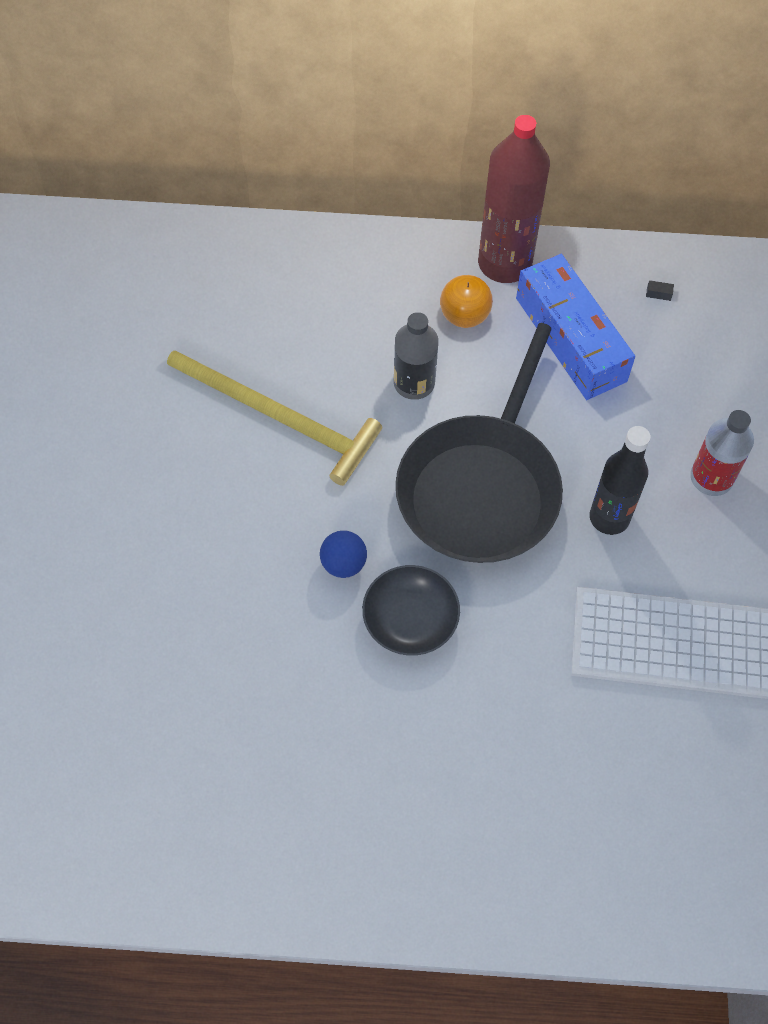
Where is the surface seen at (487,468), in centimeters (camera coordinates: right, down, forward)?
(15.3, -6.4, 196.0)

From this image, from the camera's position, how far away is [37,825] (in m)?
1.717

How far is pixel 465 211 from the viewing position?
236.4 centimetres

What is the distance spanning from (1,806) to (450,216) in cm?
128.0

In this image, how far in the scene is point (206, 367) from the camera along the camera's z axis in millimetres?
2012

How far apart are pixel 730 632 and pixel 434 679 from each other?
415mm

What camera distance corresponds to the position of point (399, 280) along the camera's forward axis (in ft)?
6.954

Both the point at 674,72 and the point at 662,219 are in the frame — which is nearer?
the point at 674,72

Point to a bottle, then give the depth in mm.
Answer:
(415, 358), 1919 mm

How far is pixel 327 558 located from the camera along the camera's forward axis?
1.836m

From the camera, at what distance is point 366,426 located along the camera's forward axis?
6.449ft

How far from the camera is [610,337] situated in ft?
6.517

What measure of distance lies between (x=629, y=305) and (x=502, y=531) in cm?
45.8

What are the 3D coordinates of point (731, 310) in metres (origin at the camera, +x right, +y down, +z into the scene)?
(0.550, -0.319, 2.100)

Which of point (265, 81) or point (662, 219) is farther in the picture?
point (662, 219)

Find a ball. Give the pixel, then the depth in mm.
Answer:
(343, 554), 1828 mm

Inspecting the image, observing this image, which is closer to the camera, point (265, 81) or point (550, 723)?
point (550, 723)

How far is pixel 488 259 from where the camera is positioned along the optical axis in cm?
208.7

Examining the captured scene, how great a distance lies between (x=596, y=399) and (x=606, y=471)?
0.250 m
